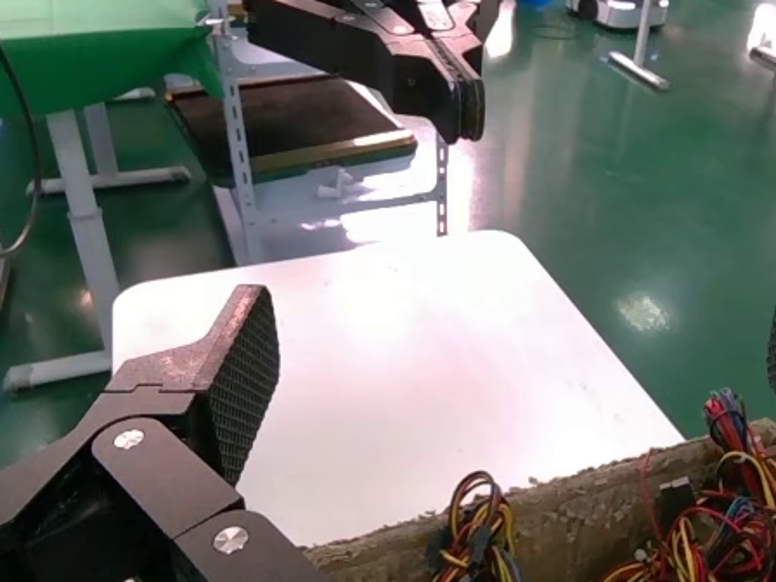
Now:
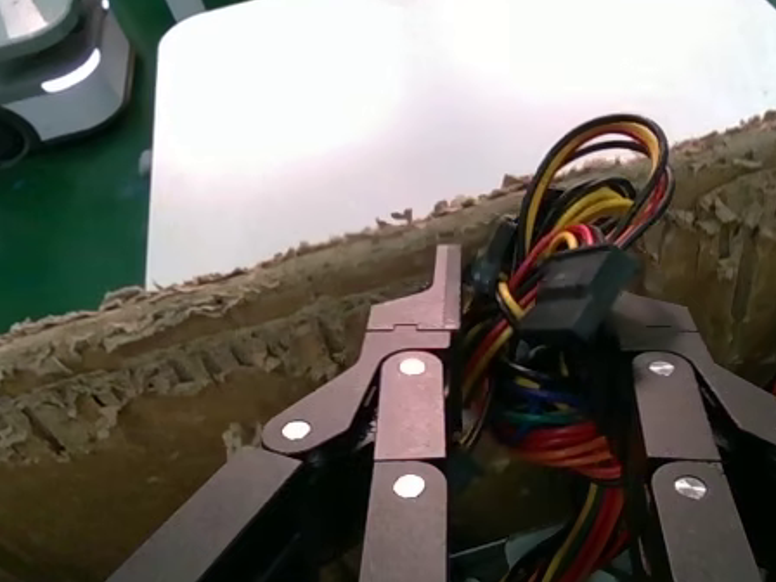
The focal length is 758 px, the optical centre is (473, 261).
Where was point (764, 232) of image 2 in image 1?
[586, 521]
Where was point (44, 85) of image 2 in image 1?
out of view
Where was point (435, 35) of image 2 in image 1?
[345, 320]
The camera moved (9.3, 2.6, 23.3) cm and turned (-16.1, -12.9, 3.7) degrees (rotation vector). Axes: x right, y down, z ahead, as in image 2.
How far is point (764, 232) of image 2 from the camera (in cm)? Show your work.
Match in image 1: (586, 521)
Lens distortion: small
Without the rotation = (586, 521) rotated by (16.1, 12.9, -3.7) degrees = (769, 293)
Disparity in y = 293 - 232 = 61 px
Pixels from centre = 293 - 261 = 32 px
Depth = (focal length · move down - pixels from centre · move ahead) / disparity = (758 · 2.6 - 32 · 23.3) / 61 = (1970.8 - 745.6) / 61 = 1225.2 / 61 = 20.1 cm
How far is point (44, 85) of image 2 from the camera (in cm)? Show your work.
Match in image 1: out of view, so can't triangulate
Estimated depth ≈ 166.7 cm
